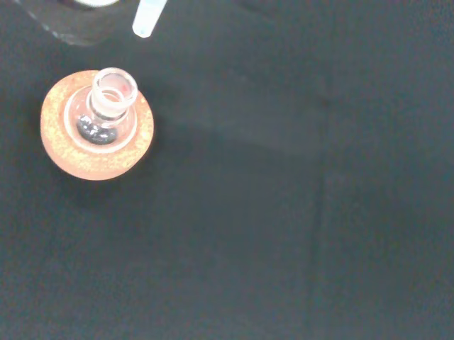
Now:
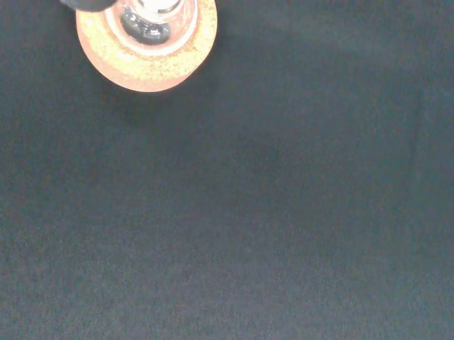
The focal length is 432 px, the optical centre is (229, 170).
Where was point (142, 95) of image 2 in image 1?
[92, 183]
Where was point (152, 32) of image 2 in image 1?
[101, 135]
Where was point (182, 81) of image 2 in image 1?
[125, 171]
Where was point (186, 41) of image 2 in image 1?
[128, 142]
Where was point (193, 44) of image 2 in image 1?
[134, 144]
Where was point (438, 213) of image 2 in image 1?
[344, 275]
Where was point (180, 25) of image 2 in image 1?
[124, 130]
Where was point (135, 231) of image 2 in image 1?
[83, 298]
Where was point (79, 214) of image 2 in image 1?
[34, 285]
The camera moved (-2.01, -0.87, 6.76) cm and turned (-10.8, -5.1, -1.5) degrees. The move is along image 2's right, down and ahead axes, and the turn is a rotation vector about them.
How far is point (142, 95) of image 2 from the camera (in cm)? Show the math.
In image 1: (92, 183)
Lens distortion: small
Without the rotation = (92, 183) rotated by (10.8, 5.1, 1.5) degrees = (133, 99)
Shift in x = 133 - 142 = -9 px, too small to triangulate
Depth ~ 27.2 cm
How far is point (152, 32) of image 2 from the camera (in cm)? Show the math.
In image 1: (101, 135)
Lens distortion: small
Without the rotation = (101, 135) rotated by (10.8, 5.1, 1.5) degrees = (140, 50)
Shift in y = 50 - 32 = 18 px
Pixels from centre = 50 - 170 = -120 px
Depth = (focal length * move down - pixels from centre * move ahead) / shift = (432 * (-0.87) - (-120) * 6.76) / 18 = (-375.84 - (-811.2)) / 18 = 435.36 / 18 = 24.2 cm
